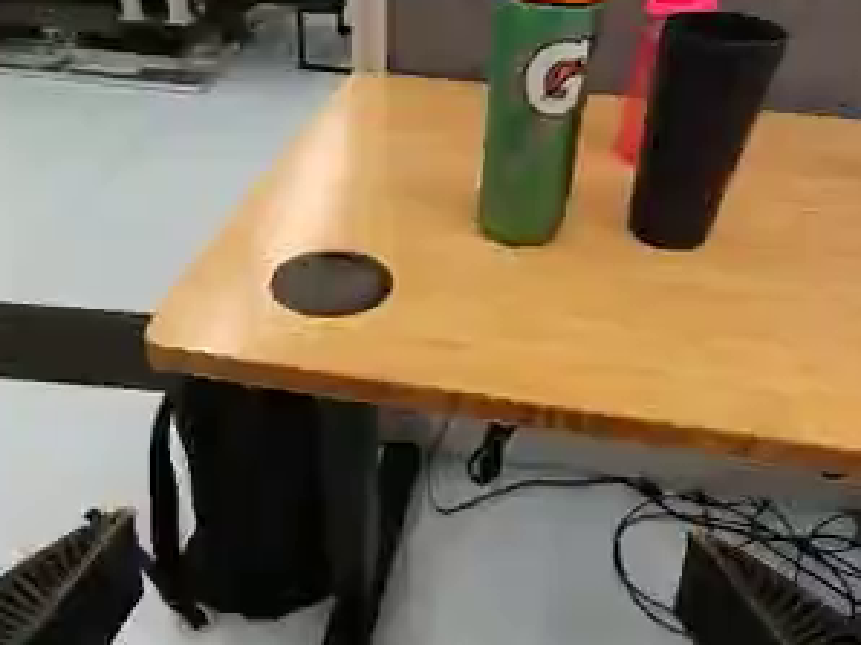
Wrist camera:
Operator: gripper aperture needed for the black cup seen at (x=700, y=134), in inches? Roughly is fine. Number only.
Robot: 3
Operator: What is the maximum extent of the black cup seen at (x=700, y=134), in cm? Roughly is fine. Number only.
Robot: 18
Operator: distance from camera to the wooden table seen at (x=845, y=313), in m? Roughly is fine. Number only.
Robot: 0.52
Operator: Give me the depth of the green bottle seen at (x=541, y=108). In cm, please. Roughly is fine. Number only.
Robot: 50
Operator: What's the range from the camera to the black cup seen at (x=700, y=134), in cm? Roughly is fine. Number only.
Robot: 52
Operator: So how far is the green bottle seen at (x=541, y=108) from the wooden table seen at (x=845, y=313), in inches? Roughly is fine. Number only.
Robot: 11
